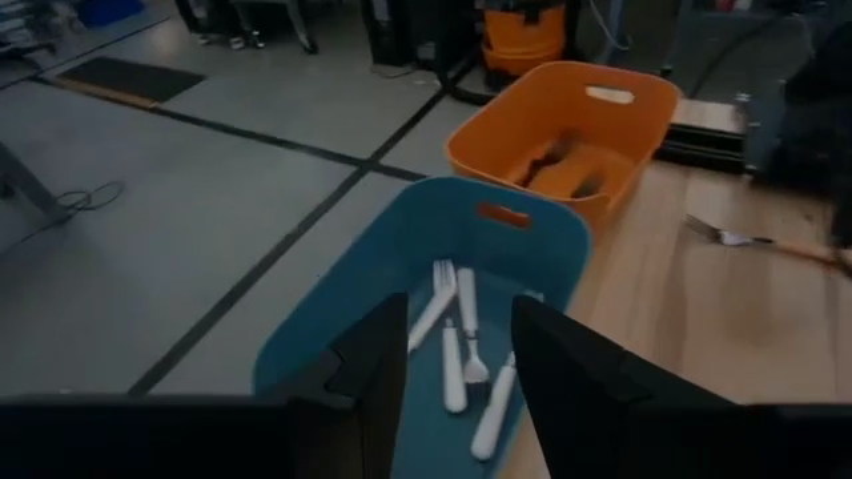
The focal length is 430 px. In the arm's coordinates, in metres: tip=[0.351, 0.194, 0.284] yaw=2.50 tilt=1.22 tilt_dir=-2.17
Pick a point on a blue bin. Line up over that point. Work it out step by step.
Blue bin: pixel (360, 278)
Going straight down, the gripper lands: below the picture
Gap right in the picture: about -0.096 m
Gap up in the picture: about 0.209 m
Picture right, in the arm's axes = (cos(yaw), sin(yaw)) = (cos(2.50), sin(2.50)) = (-0.801, 0.598)
Picture up, in the arm's axes = (-sin(yaw), cos(yaw)) = (-0.598, -0.801)
Move = gap right * picture right + gap up * picture up = -0.096 * (-0.801, 0.598) + 0.209 * (-0.598, -0.801) = (-0.048, -0.225) m
Goal = tip + move = (0.351, 0.194) + (-0.048, -0.225) = (0.303, -0.031) m
Length of the move = sqrt((-0.048)^2 + (-0.225)^2) = 0.230 m
Lined up before the move (within 0.02 m)? 0.230 >= 0.02, so no
